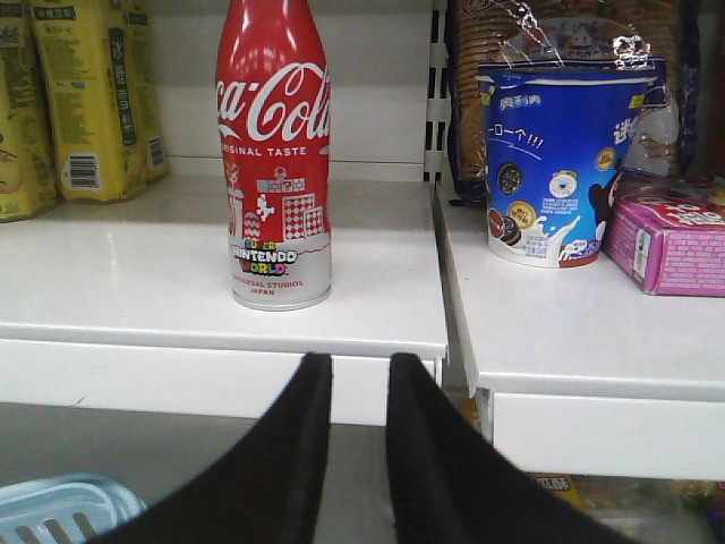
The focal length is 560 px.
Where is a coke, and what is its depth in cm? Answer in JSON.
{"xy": [273, 79], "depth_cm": 23.5}
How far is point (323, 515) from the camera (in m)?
0.540
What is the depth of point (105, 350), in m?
0.246
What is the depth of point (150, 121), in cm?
52.8
